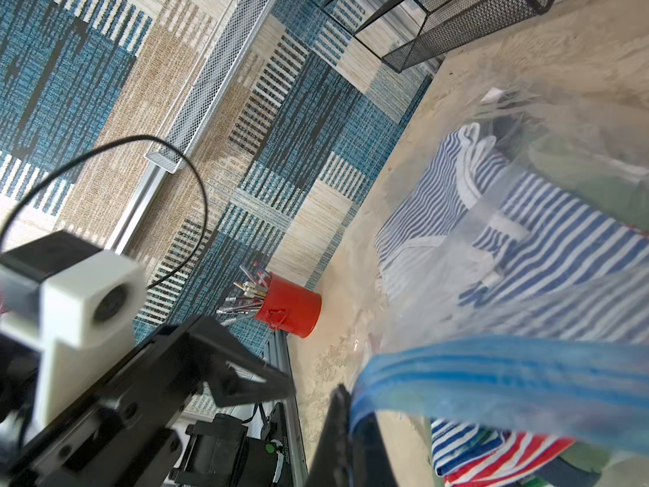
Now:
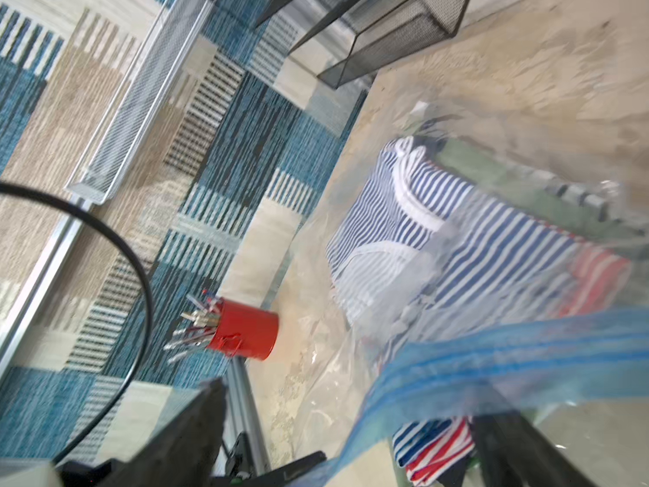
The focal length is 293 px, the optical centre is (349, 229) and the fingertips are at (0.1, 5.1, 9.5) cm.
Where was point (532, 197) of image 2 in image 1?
[624, 201]
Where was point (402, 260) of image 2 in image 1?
[458, 258]
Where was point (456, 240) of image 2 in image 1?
[524, 242]
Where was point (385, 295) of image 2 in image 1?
[435, 292]
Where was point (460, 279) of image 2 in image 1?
[525, 286]
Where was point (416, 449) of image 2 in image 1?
[459, 462]
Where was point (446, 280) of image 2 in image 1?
[507, 285]
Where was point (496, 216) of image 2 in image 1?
[576, 220]
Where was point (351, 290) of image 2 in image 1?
[399, 282]
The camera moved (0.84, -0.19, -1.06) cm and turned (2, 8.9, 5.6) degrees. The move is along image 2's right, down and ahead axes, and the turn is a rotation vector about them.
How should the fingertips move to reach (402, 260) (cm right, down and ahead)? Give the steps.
Match in image 1: (458, 258)
Lens distortion: small, but non-square pixels can throw off triangulation
Depth by eye ≈ 31.0 cm
Right of the camera ≈ 5.6 cm
Down from the camera ≈ 3.1 cm
From the fingertips = (right, down, depth) - fingertips = (5.6, 3.1, 31.0) - (0.1, 5.1, 9.5) = (5.5, -2.0, 21.5) cm
Between the fingers? no
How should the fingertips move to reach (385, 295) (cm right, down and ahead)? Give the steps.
Match in image 1: (435, 292)
Lens distortion: small
With the camera's turn undone = (435, 292) rotated by (-2, -8.9, -5.6) degrees = (394, 294)
Shift in x = 394 - 385 = 9 px, too small to triangulate
Depth by eye ≈ 31.1 cm
Right of the camera ≈ 3.8 cm
Down from the camera ≈ 6.5 cm
From the fingertips = (right, down, depth) - fingertips = (3.8, 6.5, 31.1) - (0.1, 5.1, 9.5) = (3.7, 1.4, 21.6) cm
Between the fingers? no
